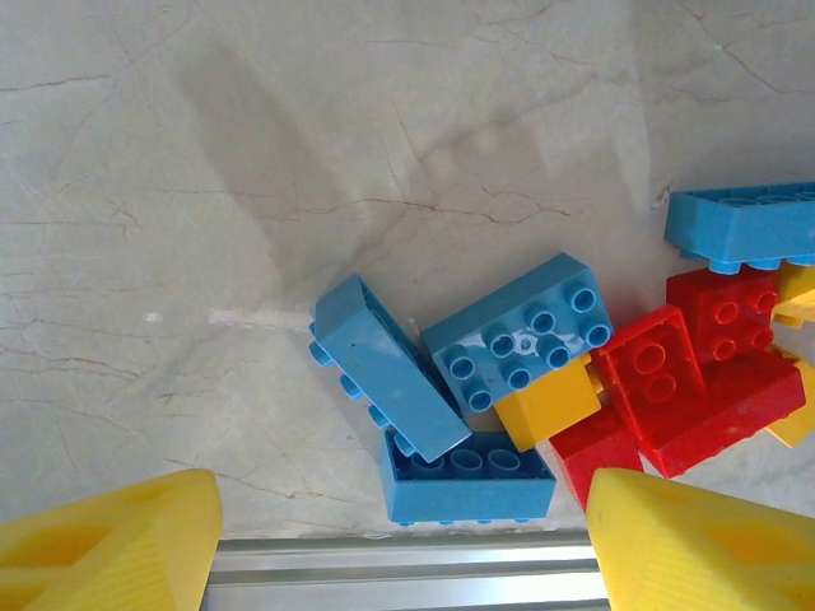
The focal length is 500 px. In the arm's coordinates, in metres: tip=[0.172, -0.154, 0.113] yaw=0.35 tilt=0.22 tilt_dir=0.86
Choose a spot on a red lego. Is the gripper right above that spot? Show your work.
Red lego: pixel (726, 308)
Going straight down, the gripper lands at: (359, 348)
Offset right in the picture ≈ 0.138 m
Offset up in the picture ≈ 0.000 m
Picture right, in the arm's axes = (cos(yaw), sin(yaw)) = (cos(0.35), sin(0.35)) = (0.939, 0.343)
Picture up, in the arm's axes = (-sin(yaw), cos(yaw)) = (-0.343, 0.939)
Move = offset right × picture right + offset up × picture up = 0.138 × (0.939, 0.343) + 0.000 × (-0.343, 0.939) = (0.130, 0.047) m
Goal = tip + move = (0.172, -0.154) + (0.130, 0.047) = (0.302, -0.107) m
Distance to move = √(0.130² + 0.047²) = 0.138 m
Lined up (within 0.02 m)? 0.138 ≥ 0.02, so no
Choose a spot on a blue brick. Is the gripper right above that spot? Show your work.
Blue brick: pixel (754, 225)
Going straight down, the gripper lands at: (359, 348)
Offset right in the picture ≈ 0.130 m
Offset up in the picture ≈ 0.033 m
Picture right, in the arm's axes = (cos(yaw), sin(yaw)) = (cos(0.35), sin(0.35)) = (0.939, 0.343)
Picture up, in the arm's axes = (-sin(yaw), cos(yaw)) = (-0.343, 0.939)
Move = offset right × picture right + offset up × picture up = 0.130 × (0.939, 0.343) + 0.033 × (-0.343, 0.939) = (0.111, 0.076) m
Goal = tip + move = (0.172, -0.154) + (0.111, 0.076) = (0.283, -0.078) m
Distance to move = √(0.111² + 0.076²) = 0.135 m
Lined up (within 0.02 m)? 0.135 ≥ 0.02, so no
